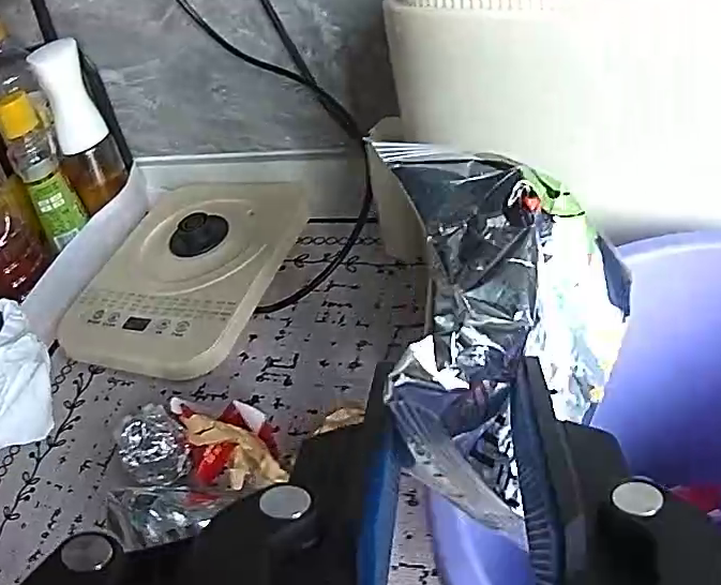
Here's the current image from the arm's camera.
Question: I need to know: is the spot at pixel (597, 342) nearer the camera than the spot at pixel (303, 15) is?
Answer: yes

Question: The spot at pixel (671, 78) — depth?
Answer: 22.1 cm

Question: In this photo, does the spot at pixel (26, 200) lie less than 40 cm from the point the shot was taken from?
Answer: no

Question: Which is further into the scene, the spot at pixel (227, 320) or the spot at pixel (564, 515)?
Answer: the spot at pixel (227, 320)

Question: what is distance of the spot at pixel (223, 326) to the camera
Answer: 46.9 cm

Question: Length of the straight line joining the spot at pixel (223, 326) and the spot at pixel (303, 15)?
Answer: 25.3 cm

